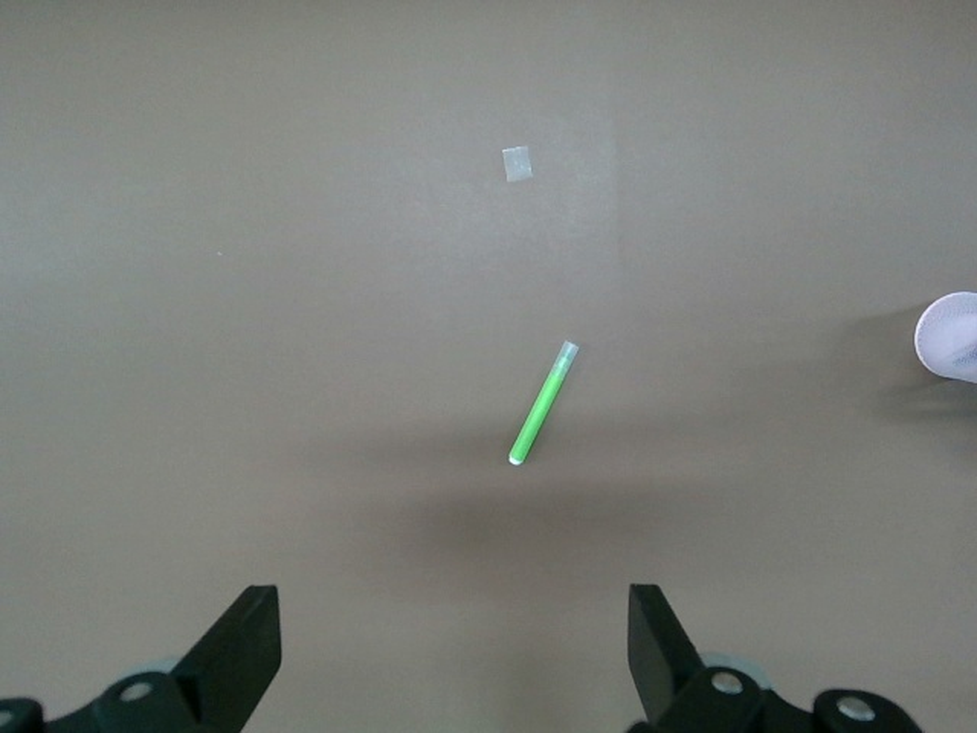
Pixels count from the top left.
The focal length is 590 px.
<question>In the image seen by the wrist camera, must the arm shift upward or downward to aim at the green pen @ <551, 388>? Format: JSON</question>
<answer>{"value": "up"}</answer>
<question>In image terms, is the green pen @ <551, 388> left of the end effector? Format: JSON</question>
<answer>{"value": false}</answer>
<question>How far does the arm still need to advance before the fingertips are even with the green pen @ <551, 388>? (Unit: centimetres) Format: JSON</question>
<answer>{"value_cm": 40.7}</answer>
